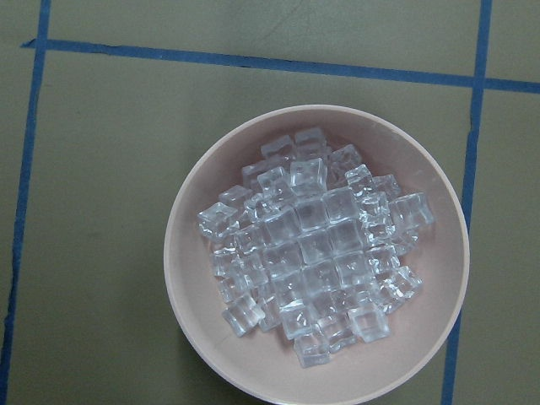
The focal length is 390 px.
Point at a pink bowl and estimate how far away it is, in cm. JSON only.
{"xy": [257, 362], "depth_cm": 29.5}
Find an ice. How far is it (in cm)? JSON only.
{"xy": [242, 314], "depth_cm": 30.9}
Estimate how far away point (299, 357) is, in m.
0.305
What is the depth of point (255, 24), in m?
0.357
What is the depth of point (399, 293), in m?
0.304
